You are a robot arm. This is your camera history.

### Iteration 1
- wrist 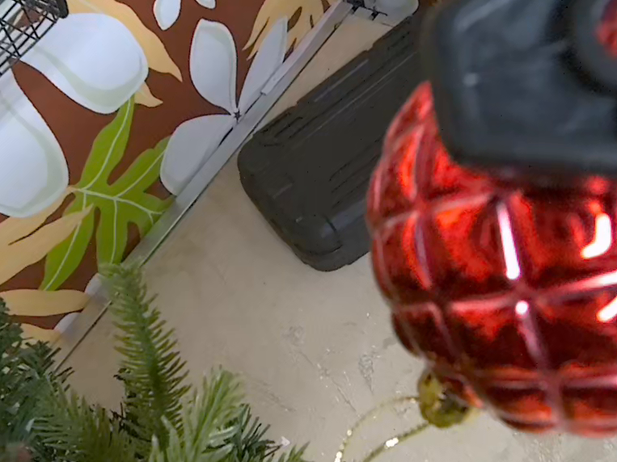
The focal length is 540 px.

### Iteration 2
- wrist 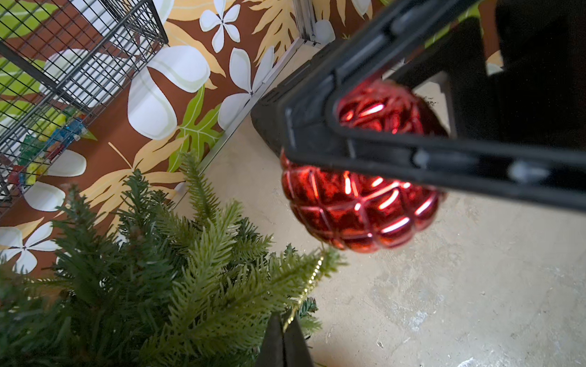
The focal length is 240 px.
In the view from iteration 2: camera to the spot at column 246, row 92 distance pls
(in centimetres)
60.0 cm
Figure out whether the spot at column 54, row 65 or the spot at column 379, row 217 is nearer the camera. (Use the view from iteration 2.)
The spot at column 379, row 217
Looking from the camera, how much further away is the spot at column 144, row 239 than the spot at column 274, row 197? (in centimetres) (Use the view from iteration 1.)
12.3 cm
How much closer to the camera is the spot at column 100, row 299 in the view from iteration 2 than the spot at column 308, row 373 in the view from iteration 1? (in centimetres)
32.5 cm
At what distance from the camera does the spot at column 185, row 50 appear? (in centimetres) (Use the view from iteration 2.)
43.6 cm
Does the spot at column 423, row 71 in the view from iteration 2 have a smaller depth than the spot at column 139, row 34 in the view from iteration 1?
Yes
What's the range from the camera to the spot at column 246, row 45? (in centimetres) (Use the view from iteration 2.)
53.8 cm
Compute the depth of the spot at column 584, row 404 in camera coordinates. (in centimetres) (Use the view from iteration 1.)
6.1 cm
